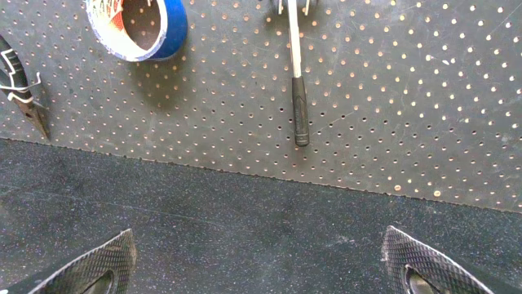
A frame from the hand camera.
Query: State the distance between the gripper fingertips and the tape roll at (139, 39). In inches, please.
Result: 12.7 inches
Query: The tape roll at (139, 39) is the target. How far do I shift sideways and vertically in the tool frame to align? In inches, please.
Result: left 6.1 inches and up 1.5 inches
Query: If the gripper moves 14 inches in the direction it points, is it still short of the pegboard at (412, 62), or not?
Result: no
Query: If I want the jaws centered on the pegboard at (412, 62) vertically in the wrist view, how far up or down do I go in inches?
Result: up 0.8 inches
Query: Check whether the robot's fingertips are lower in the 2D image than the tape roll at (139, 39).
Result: yes
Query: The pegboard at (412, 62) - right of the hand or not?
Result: yes
